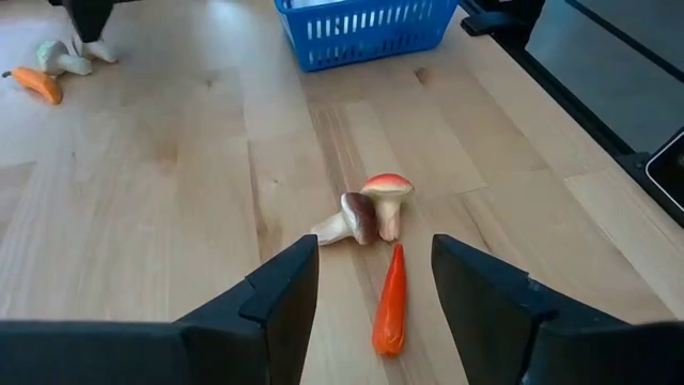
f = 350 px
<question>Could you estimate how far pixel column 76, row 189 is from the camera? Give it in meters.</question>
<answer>It's about 0.215m away.</answer>
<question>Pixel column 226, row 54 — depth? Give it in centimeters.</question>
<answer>That's 30.8cm.</answer>
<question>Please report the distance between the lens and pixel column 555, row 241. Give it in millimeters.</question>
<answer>The camera is 187mm from pixel column 555, row 241.</answer>
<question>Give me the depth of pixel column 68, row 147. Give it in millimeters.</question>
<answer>Close to 239mm.</answer>
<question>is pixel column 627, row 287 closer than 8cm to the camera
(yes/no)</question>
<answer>no</answer>
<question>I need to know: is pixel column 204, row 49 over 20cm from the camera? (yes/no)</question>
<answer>yes</answer>
